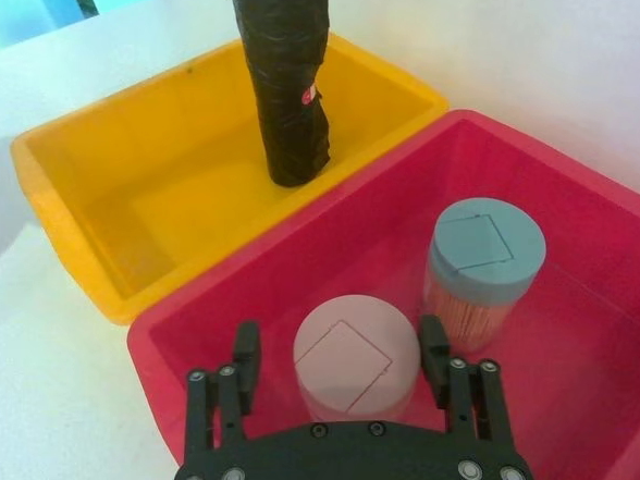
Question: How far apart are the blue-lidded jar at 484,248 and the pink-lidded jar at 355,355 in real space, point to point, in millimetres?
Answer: It's about 77 mm.

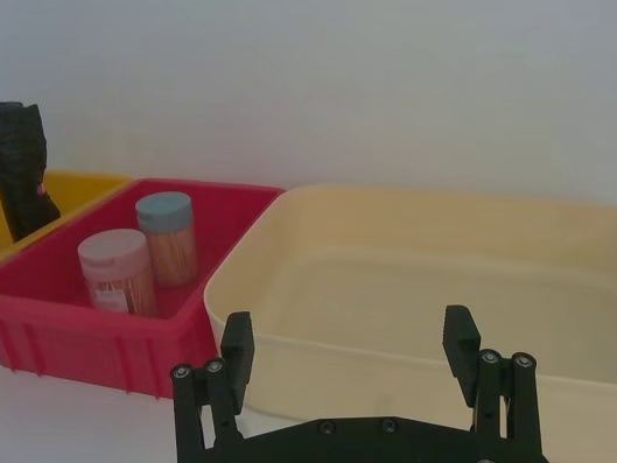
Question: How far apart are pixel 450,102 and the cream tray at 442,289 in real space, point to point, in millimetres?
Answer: It's about 191 mm.

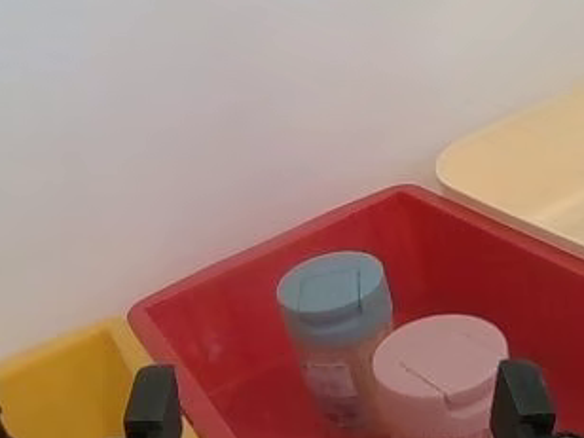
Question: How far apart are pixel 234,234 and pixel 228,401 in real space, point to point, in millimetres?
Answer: It's about 106 mm.

